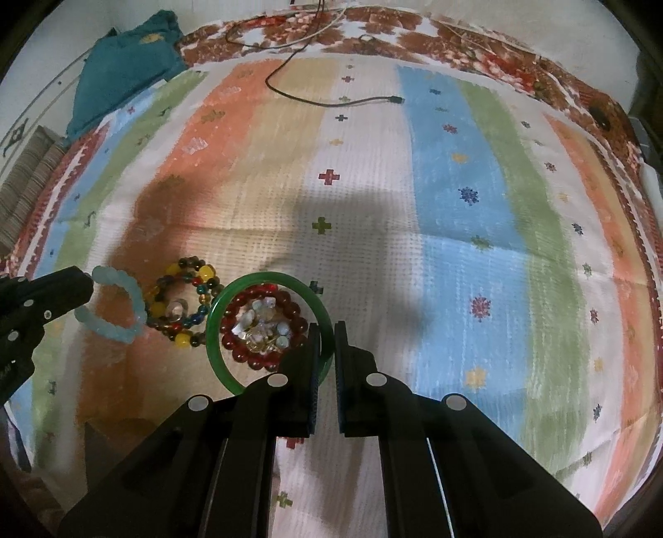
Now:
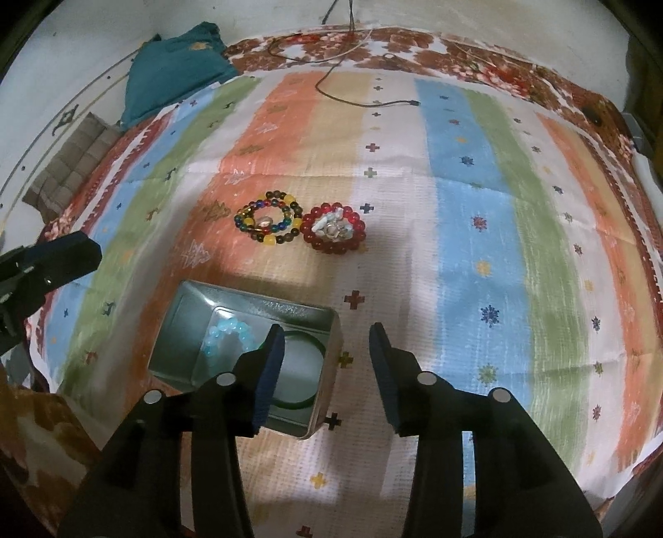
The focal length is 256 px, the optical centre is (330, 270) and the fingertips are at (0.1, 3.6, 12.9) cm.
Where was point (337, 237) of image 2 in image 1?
[265, 347]
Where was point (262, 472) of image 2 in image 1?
out of view
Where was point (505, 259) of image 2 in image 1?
[507, 360]
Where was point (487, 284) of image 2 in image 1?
[477, 401]
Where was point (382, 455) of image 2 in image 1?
out of view
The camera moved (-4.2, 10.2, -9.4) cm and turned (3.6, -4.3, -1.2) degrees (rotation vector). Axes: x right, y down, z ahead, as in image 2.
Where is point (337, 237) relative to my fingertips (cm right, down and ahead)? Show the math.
In image 1: (265, 347)
Lens distortion: small
Without the rotation = (265, 347) rotated by (-3.6, 4.3, 1.2) degrees = (282, 362)
Disparity in y = 362 − 237 = 125 px
Pixels from centre = 362 − 270 = 92 px
Depth = (focal length × move down − pixels from centre × move ahead) ÷ disparity = (256 × 10.2 − 92 × (-9.4)) ÷ 125 = (2611.2 − (-864.8)) ÷ 125 = 3476 ÷ 125 = 27.8 cm
Right of the camera = (x − centre x) × depth ÷ focal length = (337 − 330) × 27.8 ÷ 256 = 0.8 cm
Down from the camera = (y − centre y) × depth ÷ focal length = (237 − 270) × 27.8 ÷ 256 = -3.6 cm
Offset = (right, down, depth) − fingertips = (0.8, -3.6, 27.8) − (0.1, 3.6, 12.9) = (0.7, -7.2, 14.9) cm
Between the fingers? no
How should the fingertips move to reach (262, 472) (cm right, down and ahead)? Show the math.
In image 1: out of view, so can't triangulate
Depth ≈ 16.1 cm
Right of the camera ≈ -5.8 cm
Down from the camera ≈ 17.2 cm
Offset = (right, down, depth) − fingertips = (-5.8, 17.2, 16.1) − (0.1, 3.6, 12.9) = (-5.9, 13.6, 3.2) cm
Between the fingers? no
